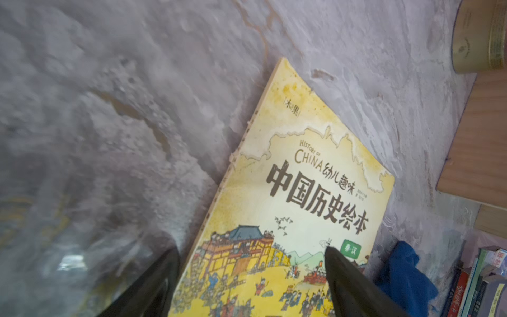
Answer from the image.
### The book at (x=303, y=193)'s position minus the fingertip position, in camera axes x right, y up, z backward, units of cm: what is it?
(3.9, 2.4, -3.9)

